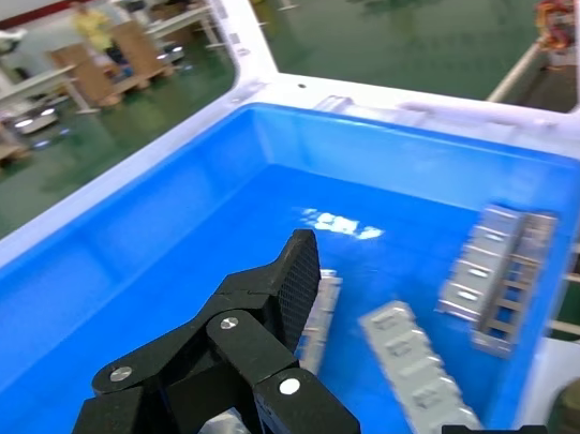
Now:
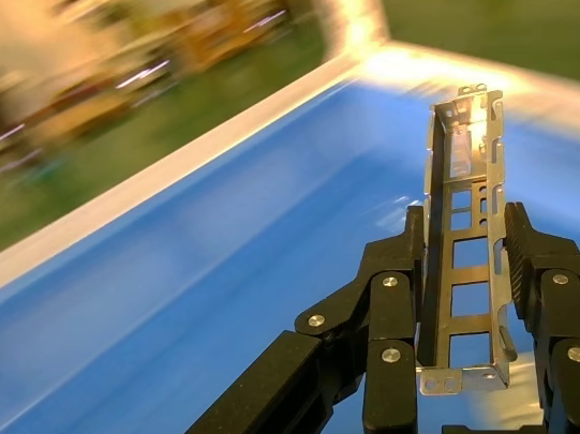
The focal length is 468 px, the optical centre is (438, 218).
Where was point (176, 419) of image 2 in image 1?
hidden
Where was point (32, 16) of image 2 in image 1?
out of view
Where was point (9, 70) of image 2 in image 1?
out of view
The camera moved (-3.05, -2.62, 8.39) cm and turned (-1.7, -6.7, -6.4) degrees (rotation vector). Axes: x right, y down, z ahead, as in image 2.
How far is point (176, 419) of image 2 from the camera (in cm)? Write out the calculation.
In image 1: hidden, so can't triangulate
Depth ≈ 27.2 cm
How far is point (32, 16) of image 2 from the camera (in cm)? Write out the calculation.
In image 1: out of view, so can't triangulate
Depth ≈ 221.5 cm
